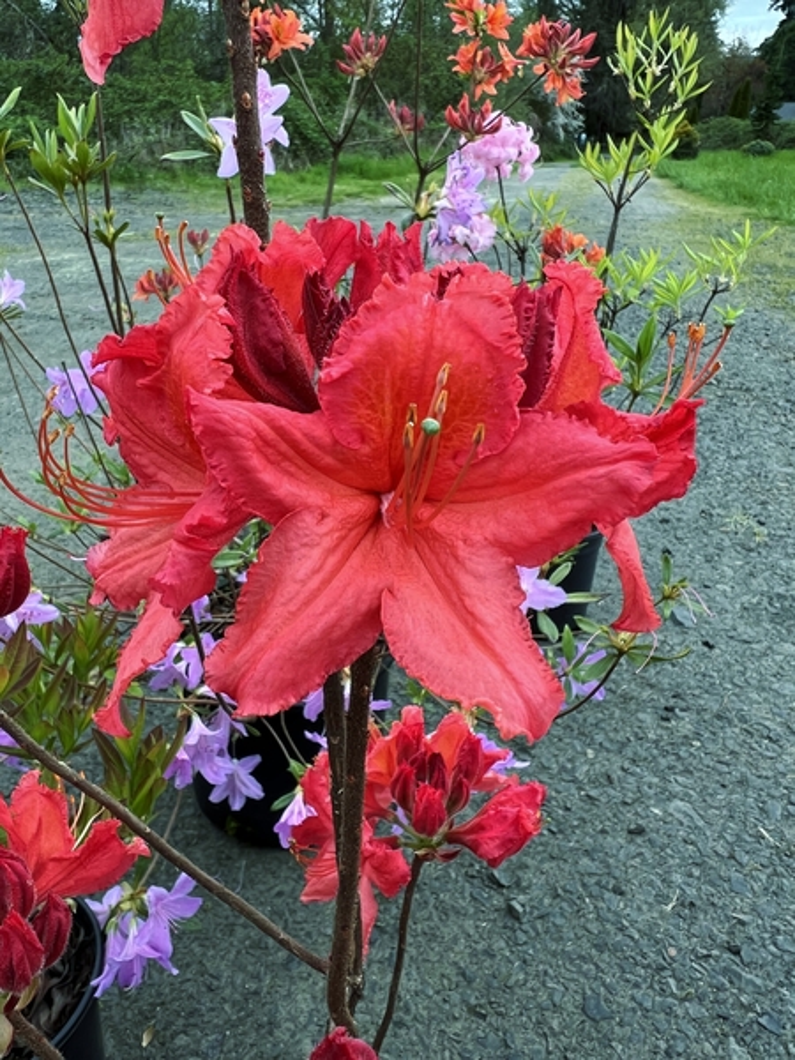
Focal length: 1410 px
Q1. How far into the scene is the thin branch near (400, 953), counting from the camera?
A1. Around 357 mm.

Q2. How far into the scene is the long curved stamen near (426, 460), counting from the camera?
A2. Around 248 mm.

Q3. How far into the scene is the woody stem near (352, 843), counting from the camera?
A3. Around 282 mm.

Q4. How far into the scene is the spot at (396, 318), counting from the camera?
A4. Around 241 mm.

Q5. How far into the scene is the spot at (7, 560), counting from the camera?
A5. Around 277 mm.

